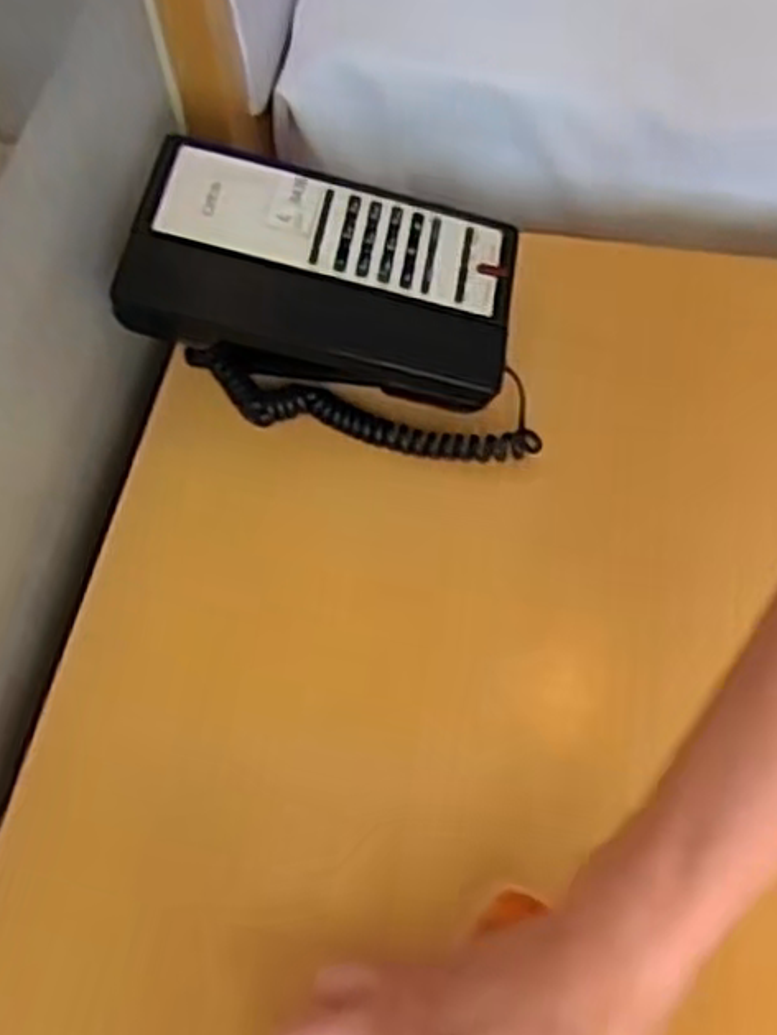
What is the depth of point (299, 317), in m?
0.552
